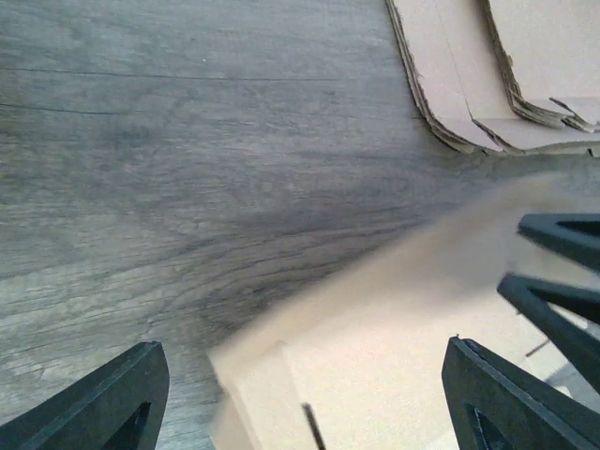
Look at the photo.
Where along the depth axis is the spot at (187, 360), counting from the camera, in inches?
9.3 inches
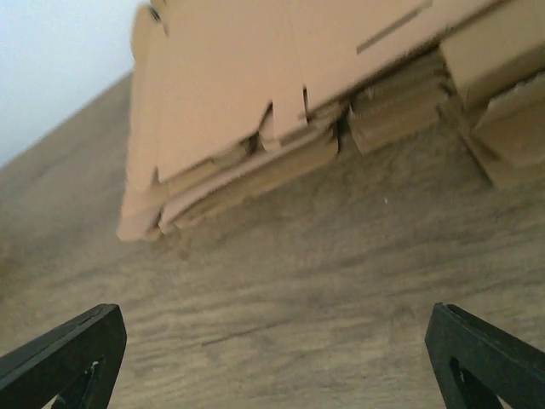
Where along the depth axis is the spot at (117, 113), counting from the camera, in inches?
18.0 inches
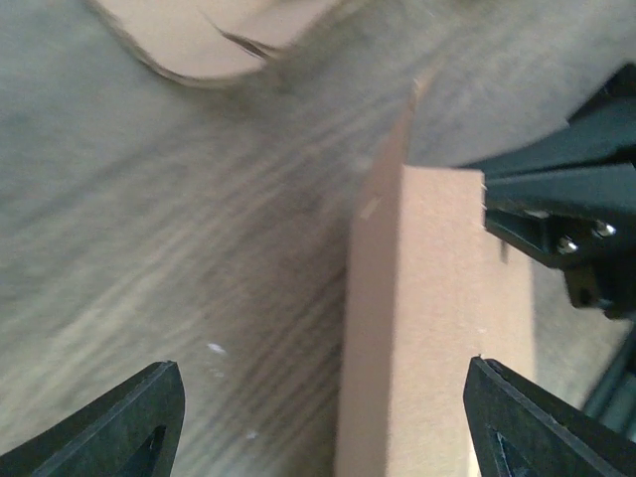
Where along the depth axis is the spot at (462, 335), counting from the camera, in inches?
5.4 inches
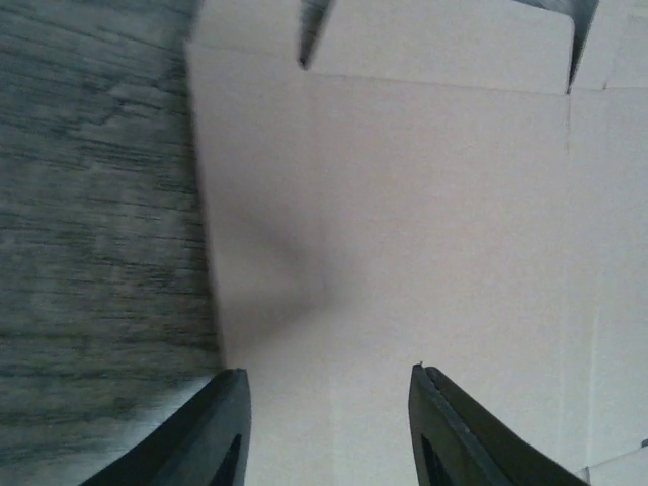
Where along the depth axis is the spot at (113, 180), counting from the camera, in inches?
3.5 inches
